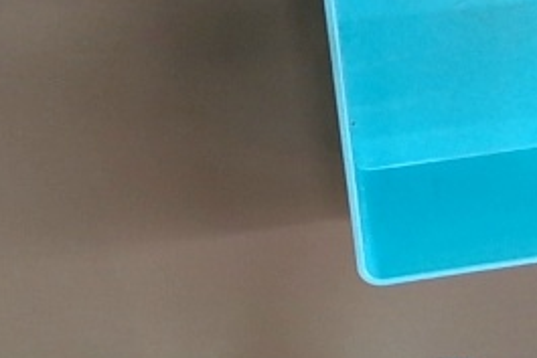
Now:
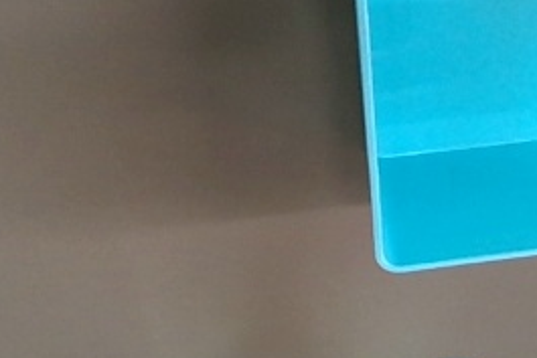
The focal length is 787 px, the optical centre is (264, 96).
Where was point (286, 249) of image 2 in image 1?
[275, 263]
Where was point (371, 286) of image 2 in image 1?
[361, 299]
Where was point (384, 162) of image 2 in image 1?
[363, 176]
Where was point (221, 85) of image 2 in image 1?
[203, 102]
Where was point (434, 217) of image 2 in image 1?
[417, 228]
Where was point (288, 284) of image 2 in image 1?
[278, 298]
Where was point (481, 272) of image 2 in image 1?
[471, 282]
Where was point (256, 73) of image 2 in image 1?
[237, 89]
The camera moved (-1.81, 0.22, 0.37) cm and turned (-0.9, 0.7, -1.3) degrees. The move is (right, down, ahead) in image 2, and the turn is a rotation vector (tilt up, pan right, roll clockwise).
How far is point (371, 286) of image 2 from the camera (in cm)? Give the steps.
Match in image 1: (361, 299)
Lens distortion: small
Corrected for the turn = (361, 299) rotated by (0.9, -0.7, 1.3) degrees = (346, 288)
Parallax in x = 346 − 371 = -25 px
Pixels from centre = 346 − 264 = 82 px
Depth = (focal length × move right − pixels from centre × move ahead) ÷ parallax = (787 × (-1.81) − 82 × 0.37) ÷ (-25) = (-1424.47 − 30.34) ÷ (-25) = -1454.81 ÷ (-25) = 58.2 cm
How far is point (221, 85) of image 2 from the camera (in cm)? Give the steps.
Match in image 1: (203, 102)
Lens distortion: small
Corrected for the turn = (203, 102) rotated by (0.9, -0.7, 1.3) degrees = (193, 88)
Parallax in x = 193 − 221 = -28 px
Pixels from centre = 193 − 264 = -71 px
Depth = (focal length × move right − pixels from centre × move ahead) ÷ parallax = (787 × (-1.81) − (-71) × 0.37) ÷ (-28) = (-1424.47 − (-26.27)) ÷ (-28) = -1398.2 ÷ (-28) = 49.9 cm
